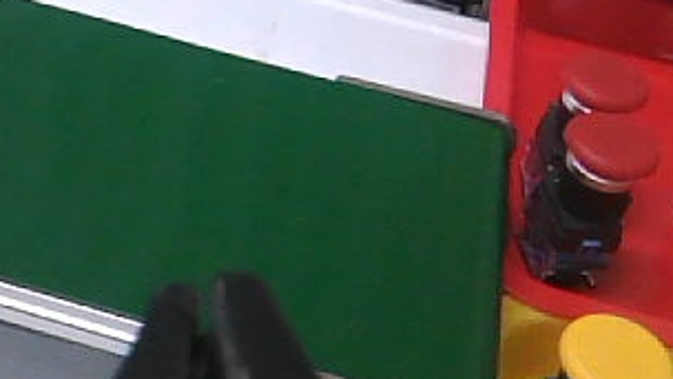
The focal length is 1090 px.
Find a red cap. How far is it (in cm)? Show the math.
Location: (603, 83)
Edges: (563, 82), (645, 82)
Apparent size = 645 - 563 = 82 px
True size: about 3.6 cm
Distance = focal length * true size / apparent size = 1090 * 3.6 / 82 = 47.9 cm
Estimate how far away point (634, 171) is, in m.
0.436
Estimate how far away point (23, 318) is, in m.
0.373
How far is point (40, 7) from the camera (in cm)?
48.2
